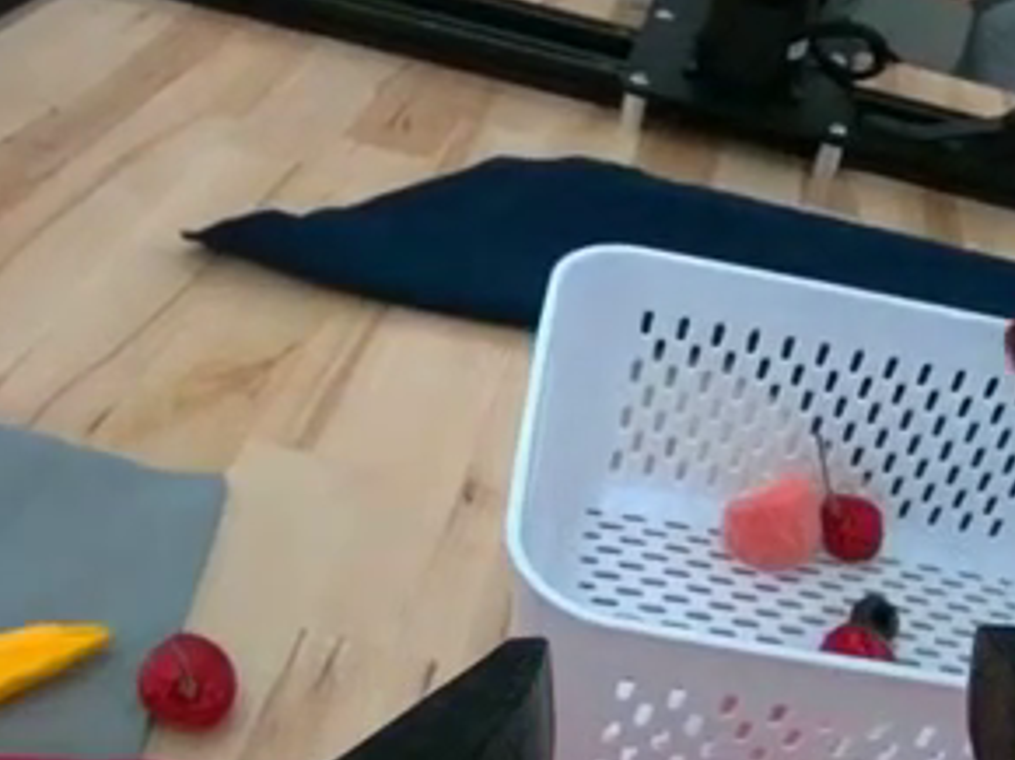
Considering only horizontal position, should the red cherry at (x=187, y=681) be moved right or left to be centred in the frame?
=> right
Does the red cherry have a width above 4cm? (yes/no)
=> No
